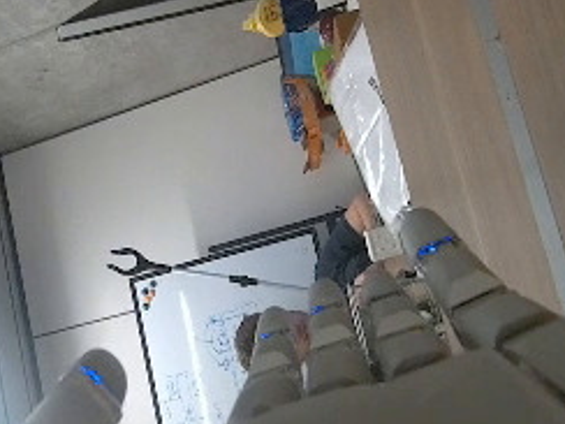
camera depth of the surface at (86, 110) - 230.8cm
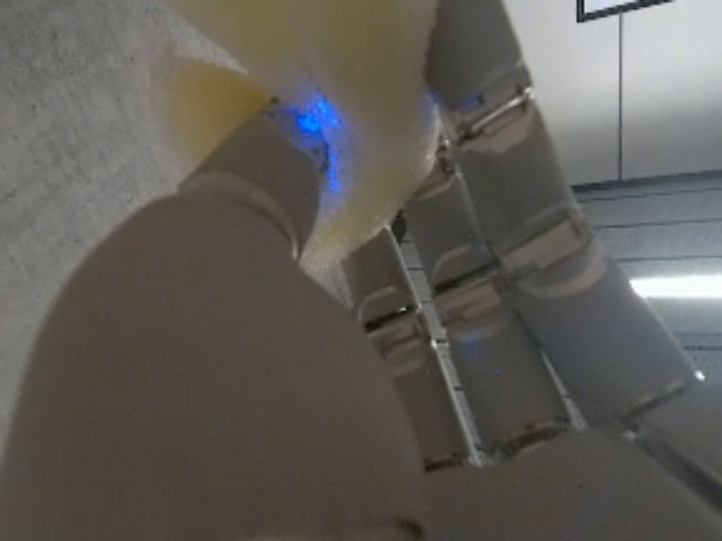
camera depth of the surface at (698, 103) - 211.9cm
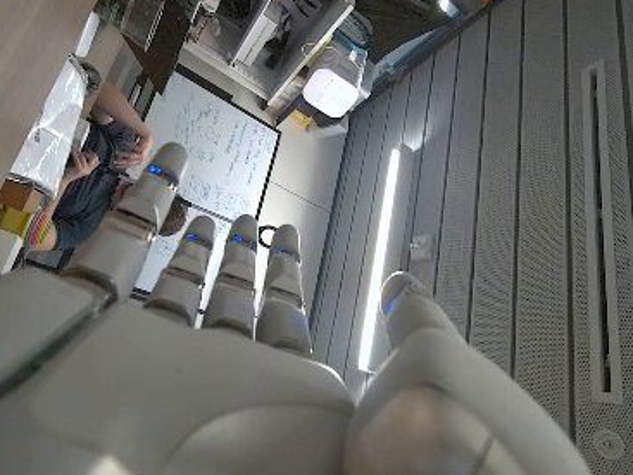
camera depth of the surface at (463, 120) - 214.8cm
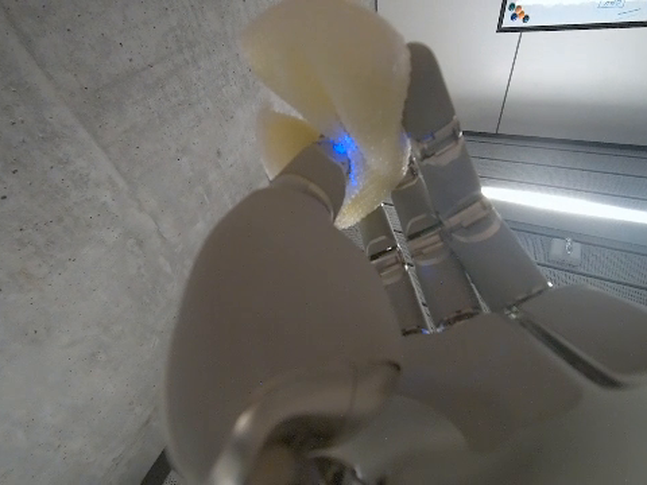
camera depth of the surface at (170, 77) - 90.9cm
